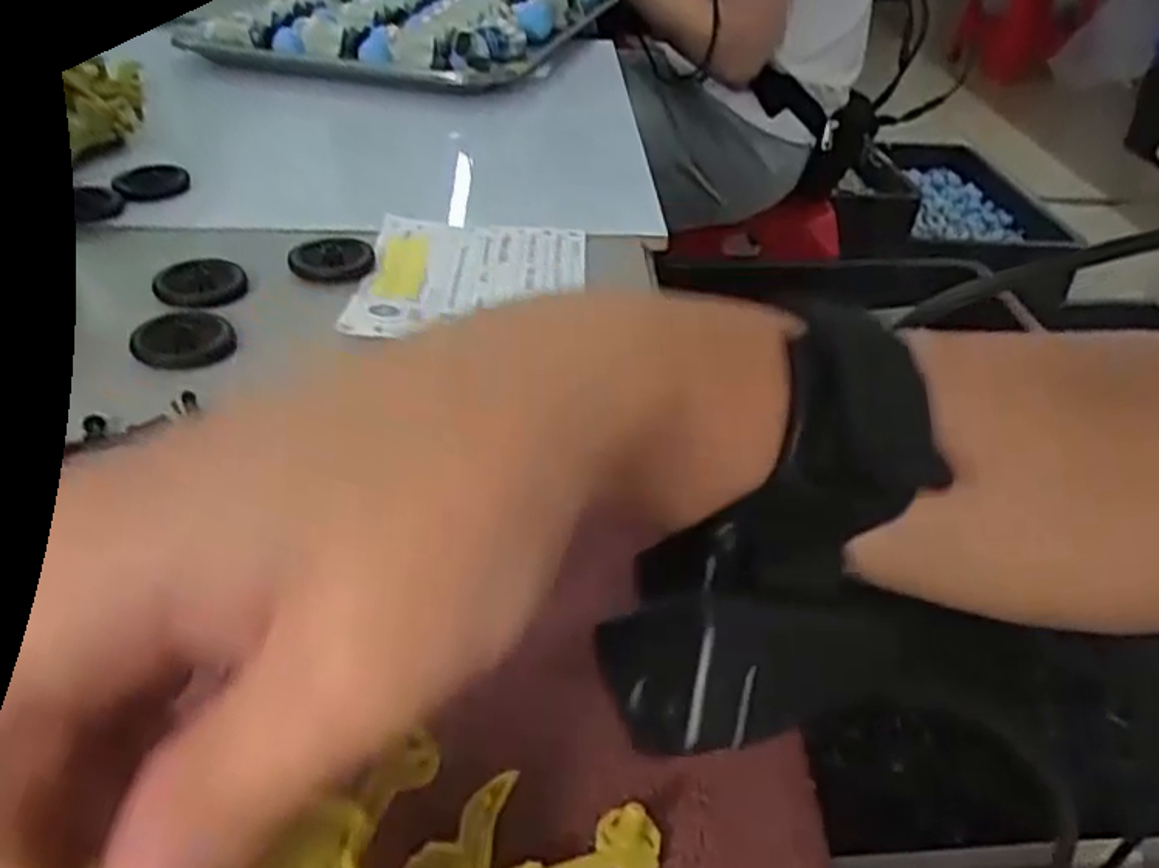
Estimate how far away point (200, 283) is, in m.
0.43
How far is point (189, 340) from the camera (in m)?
0.39
